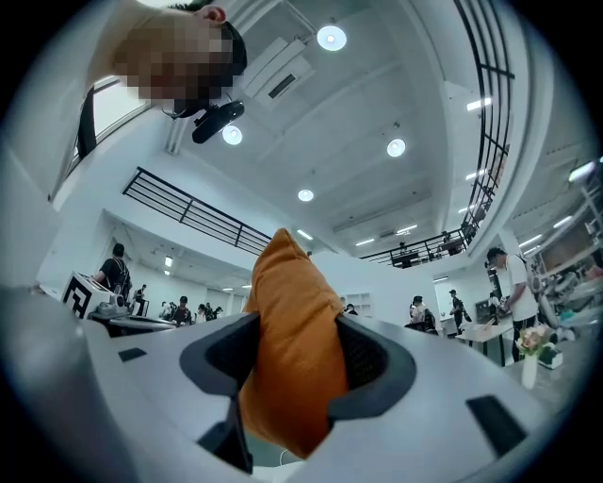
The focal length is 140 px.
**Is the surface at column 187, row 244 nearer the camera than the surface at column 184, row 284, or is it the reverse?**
surface at column 187, row 244

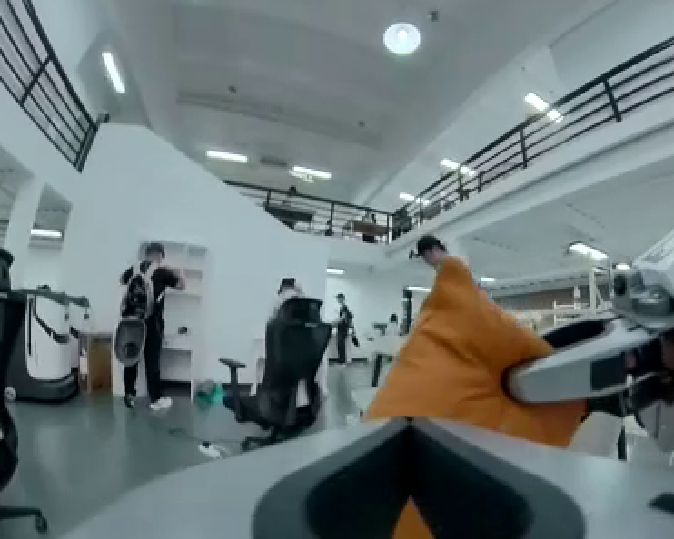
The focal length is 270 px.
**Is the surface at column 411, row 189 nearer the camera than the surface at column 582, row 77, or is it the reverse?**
surface at column 582, row 77

